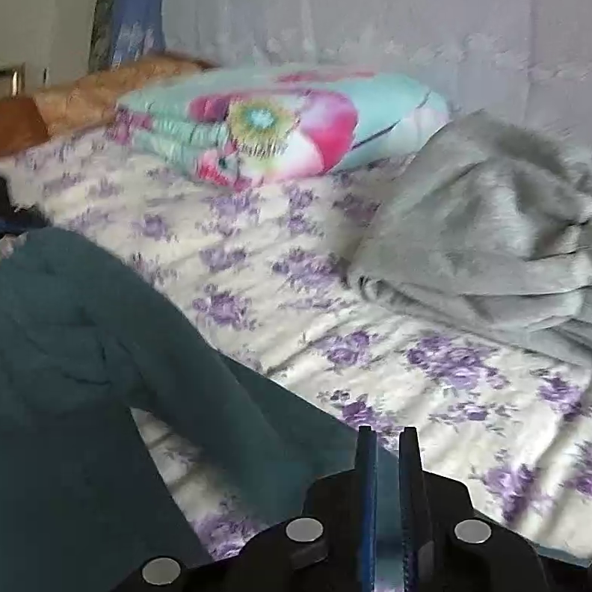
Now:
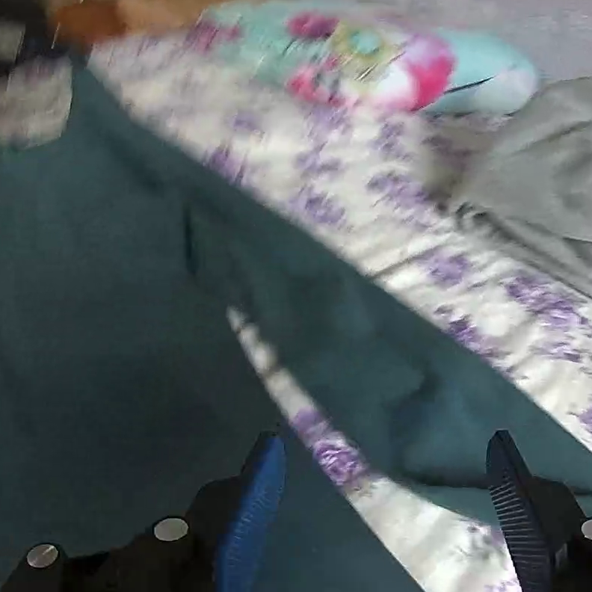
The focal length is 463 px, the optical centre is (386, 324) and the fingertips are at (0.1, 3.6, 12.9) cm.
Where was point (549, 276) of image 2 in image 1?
[456, 331]
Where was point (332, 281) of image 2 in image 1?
[232, 386]
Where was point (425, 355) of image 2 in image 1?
[317, 446]
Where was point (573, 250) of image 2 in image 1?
[471, 305]
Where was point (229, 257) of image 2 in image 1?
[140, 376]
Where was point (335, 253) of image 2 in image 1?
[235, 355]
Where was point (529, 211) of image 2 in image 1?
[420, 275]
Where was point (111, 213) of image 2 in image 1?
[39, 345]
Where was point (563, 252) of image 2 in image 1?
[462, 308]
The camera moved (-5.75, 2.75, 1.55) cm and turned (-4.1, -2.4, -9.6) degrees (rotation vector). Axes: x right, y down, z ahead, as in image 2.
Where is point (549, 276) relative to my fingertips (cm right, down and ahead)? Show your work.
In image 1: (456, 331)
Lens distortion: too large to triangulate
Depth ≈ 35.3 cm
Right of the camera ≈ 13.1 cm
Down from the camera ≈ -3.8 cm
From the fingertips = (right, down, depth) - fingertips = (13.1, -3.8, 35.3) - (0.1, 3.6, 12.9) = (13.0, -7.4, 22.4) cm
Between the fingers? no
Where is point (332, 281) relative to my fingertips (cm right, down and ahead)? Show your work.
In image 1: (232, 386)
Lens distortion: too large to triangulate
Depth ≈ 25.7 cm
Right of the camera = (x - centre x) × depth / focal length = (332 - 386) × 25.7 / 463 = -3.0 cm
Down from the camera = (y - centre y) × depth / focal length = (281 - 324) × 25.7 / 463 = -2.4 cm
From the fingertips = (right, down, depth) - fingertips = (-3.0, -2.4, 25.7) - (0.1, 3.6, 12.9) = (-3.1, -6.0, 12.8) cm
Between the fingers? no
